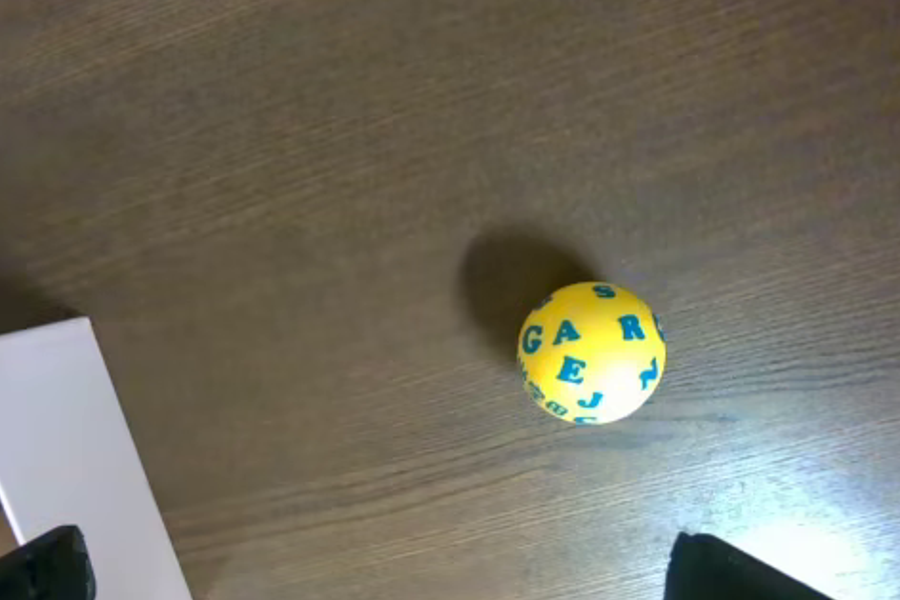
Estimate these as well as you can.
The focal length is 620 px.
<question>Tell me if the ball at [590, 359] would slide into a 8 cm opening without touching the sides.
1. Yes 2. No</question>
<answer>1.</answer>
